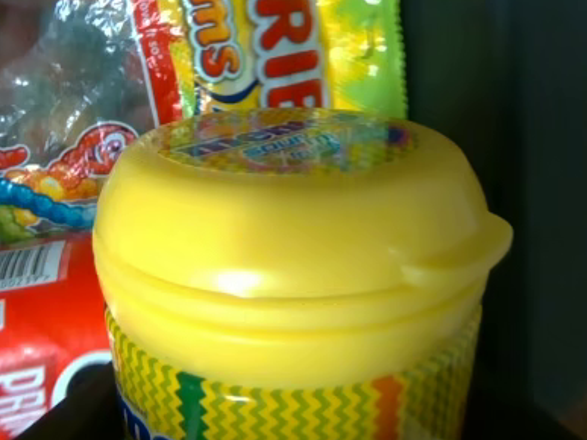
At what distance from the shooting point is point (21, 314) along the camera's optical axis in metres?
0.129

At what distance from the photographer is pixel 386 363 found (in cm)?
6.3

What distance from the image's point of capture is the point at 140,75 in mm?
149

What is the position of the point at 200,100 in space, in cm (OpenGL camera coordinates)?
(-2.9, 3.7, -15.3)

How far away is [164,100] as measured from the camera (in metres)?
0.152

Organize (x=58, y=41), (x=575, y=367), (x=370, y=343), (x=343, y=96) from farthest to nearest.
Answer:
(x=575, y=367), (x=343, y=96), (x=58, y=41), (x=370, y=343)

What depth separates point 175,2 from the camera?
0.143m

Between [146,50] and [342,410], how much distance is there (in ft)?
0.405

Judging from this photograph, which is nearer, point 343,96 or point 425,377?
point 425,377

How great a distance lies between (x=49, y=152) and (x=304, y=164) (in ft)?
0.361

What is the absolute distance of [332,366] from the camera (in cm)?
6.1

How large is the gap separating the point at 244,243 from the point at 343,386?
0.022 m

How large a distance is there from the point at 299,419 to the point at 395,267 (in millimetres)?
23

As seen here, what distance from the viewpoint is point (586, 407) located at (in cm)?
24.6

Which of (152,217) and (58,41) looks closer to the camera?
(152,217)

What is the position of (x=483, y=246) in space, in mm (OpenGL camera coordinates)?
(28, -4, -74)

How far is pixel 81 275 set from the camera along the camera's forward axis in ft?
0.445

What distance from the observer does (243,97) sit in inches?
6.12

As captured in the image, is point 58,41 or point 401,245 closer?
point 401,245

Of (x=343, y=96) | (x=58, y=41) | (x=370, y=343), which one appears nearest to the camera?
(x=370, y=343)

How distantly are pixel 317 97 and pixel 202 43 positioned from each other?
0.043 m

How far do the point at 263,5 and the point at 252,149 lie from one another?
0.295 feet

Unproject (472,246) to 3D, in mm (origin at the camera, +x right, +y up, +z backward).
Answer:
(26, -4, -72)
